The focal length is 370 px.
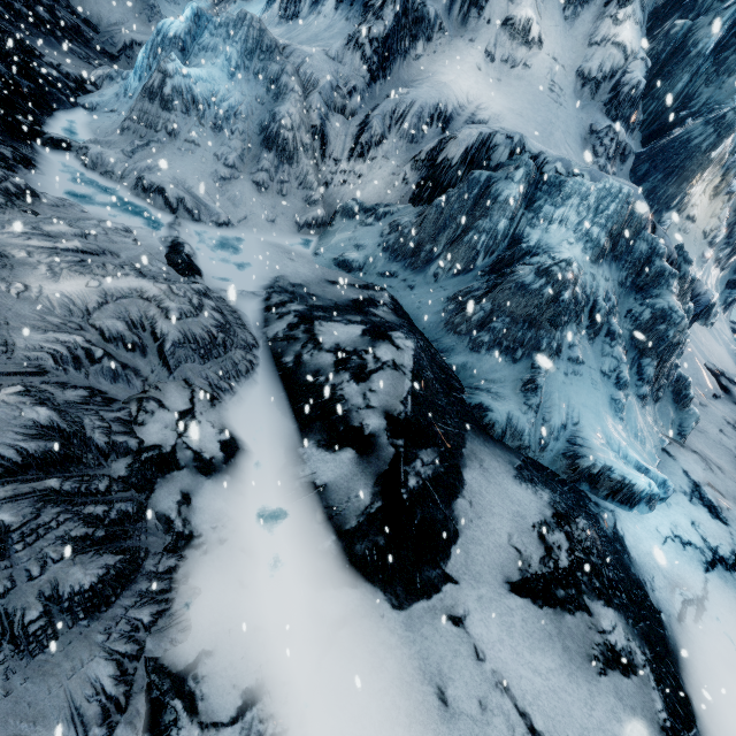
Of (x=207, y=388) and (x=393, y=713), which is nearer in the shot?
(x=393, y=713)

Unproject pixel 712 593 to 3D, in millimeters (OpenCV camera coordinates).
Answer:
(7191, 4718, 7684)

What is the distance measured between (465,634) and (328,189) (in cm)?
1329

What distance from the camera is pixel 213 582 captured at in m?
4.64

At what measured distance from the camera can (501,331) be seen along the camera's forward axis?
953 centimetres

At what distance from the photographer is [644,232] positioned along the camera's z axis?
1121 centimetres

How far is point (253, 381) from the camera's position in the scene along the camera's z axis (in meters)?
7.18

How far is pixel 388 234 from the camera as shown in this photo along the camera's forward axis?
1220 cm

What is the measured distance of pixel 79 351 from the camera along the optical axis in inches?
212

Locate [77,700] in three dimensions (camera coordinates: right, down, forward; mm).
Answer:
(-2618, 3002, 3318)

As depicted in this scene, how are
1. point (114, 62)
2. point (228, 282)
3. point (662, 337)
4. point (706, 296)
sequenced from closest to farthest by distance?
1. point (228, 282)
2. point (662, 337)
3. point (706, 296)
4. point (114, 62)

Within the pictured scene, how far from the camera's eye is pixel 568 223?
1084 cm

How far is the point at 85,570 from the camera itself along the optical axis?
3.65 meters

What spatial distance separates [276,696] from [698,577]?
29.2 feet

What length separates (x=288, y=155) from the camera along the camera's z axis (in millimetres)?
12172

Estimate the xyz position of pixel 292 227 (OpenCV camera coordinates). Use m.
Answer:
(-2.55, -4.78, 12.48)

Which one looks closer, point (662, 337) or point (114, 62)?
point (662, 337)

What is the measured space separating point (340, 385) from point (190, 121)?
10.5 metres

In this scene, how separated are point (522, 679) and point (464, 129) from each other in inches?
555

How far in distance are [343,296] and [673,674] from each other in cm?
968

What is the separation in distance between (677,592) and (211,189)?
15.3m

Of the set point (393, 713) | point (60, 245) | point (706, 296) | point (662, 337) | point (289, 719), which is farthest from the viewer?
point (706, 296)

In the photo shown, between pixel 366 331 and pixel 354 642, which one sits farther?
pixel 366 331
